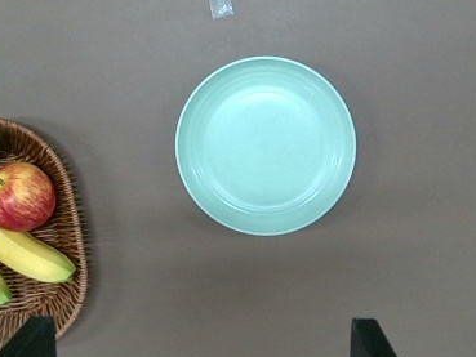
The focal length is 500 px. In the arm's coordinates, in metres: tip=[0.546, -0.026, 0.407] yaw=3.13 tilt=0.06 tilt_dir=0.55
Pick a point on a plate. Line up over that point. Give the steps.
Plate: pixel (265, 137)
Spot straight below the gripper: (246, 150)
Gap right in the picture ≈ 0.021 m
Gap up in the picture ≈ 0.015 m
Picture right, in the arm's axes = (cos(yaw), sin(yaw)) = (cos(3.13), sin(3.13)) = (-1.000, 0.012)
Picture up, in the arm's axes = (-sin(yaw), cos(yaw)) = (-0.012, -1.000)
Move = gap right × picture right + gap up × picture up = 0.021 × (-1.000, 0.012) + 0.015 × (-0.012, -1.000) = (-0.021, -0.015) m
Target = tip + move = (0.546, -0.026) + (-0.021, -0.015) = (0.525, -0.041) m
Distance to move = √((-0.021)² + (-0.015)²) = 0.026 m
Lined up before moving (within 0.02 m)? 0.026 ≥ 0.02, so no
